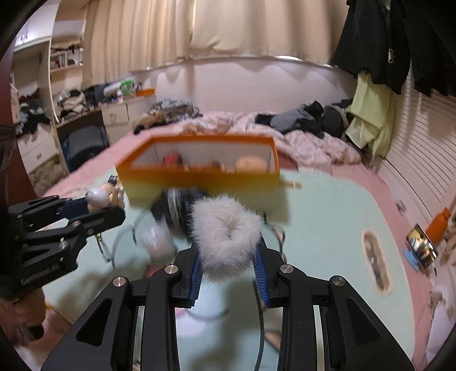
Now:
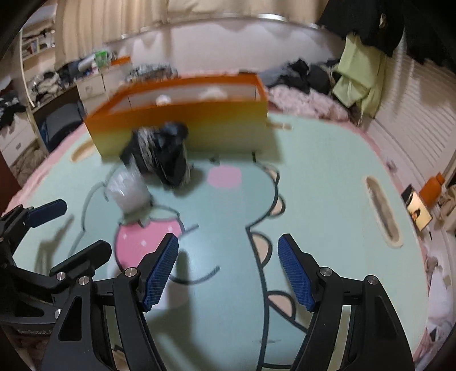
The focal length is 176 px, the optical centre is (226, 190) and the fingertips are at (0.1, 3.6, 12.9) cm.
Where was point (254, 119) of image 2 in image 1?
[266, 188]
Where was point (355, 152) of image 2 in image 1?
[357, 206]
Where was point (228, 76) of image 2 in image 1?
[245, 136]
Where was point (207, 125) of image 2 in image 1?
[226, 190]
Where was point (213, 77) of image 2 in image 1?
[232, 136]
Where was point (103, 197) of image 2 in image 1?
[132, 240]
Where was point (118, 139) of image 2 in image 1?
[146, 190]
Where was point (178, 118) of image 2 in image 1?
[201, 180]
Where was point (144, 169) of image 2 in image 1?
[171, 224]
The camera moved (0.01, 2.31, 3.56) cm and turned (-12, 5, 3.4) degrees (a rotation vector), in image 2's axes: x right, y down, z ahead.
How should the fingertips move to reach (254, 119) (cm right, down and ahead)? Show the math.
Same point in image 1: (266, 188)
Lens distortion: too large to triangulate
Depth by eye ≈ 16.5 cm
Right of the camera ≈ 2.8 cm
Down from the camera ≈ -7.2 cm
From the fingertips = (right, down, depth) - fingertips = (2.8, -7.2, 16.5) - (0.1, 3.6, 12.9) = (2.7, -10.8, 3.6) cm
Between the fingers? no
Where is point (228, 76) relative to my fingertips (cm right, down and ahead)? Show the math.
Same point in image 1: (245, 136)
Lens distortion: too large to triangulate
Depth by eye ≈ 23.4 cm
Right of the camera ≈ 0.3 cm
Down from the camera ≈ -18.0 cm
From the fingertips = (right, down, depth) - fingertips = (0.3, -18.0, 23.4) - (0.1, 3.6, 12.9) = (0.2, -21.6, 10.5) cm
Between the fingers? no
